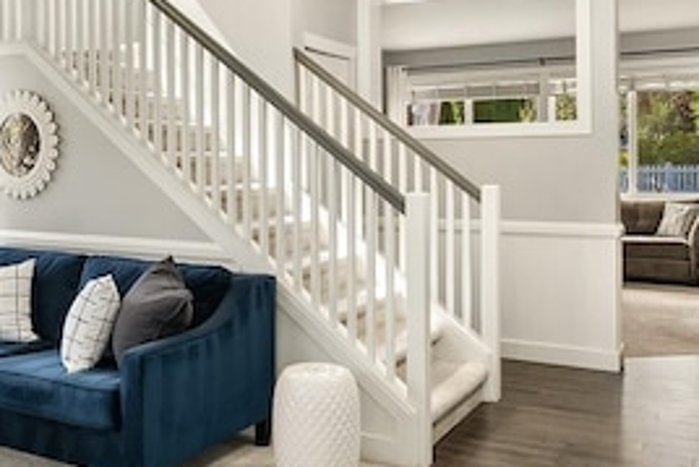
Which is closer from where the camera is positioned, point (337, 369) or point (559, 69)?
point (337, 369)

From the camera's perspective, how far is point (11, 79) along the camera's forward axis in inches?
178

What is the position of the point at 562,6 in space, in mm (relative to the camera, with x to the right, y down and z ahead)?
(2098, -2300, 8620)

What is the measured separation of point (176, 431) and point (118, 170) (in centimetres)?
155

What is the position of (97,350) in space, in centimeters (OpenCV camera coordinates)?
(-104, 48, 334)

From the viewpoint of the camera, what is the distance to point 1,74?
15.0ft

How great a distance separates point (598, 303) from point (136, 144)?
122 inches

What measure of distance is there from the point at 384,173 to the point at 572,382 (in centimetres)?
165

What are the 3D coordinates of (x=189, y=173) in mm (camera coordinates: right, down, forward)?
(-819, -305, 4133)

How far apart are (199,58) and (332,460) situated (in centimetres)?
204

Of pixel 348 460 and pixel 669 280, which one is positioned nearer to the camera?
pixel 348 460

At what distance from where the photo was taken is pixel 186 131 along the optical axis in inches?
159

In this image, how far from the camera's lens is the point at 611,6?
5.40 meters

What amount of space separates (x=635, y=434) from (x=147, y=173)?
2658mm

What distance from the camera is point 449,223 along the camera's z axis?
478 cm

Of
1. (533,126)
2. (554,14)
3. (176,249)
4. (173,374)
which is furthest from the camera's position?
(554,14)

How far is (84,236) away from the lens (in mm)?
4266

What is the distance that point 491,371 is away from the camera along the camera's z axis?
4744 millimetres

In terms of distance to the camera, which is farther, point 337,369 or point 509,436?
point 509,436

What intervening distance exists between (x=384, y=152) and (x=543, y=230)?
1249mm

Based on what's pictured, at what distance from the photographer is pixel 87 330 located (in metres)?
3.34

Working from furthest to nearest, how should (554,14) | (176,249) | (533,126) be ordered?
(554,14)
(533,126)
(176,249)

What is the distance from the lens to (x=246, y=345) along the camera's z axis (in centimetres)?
359
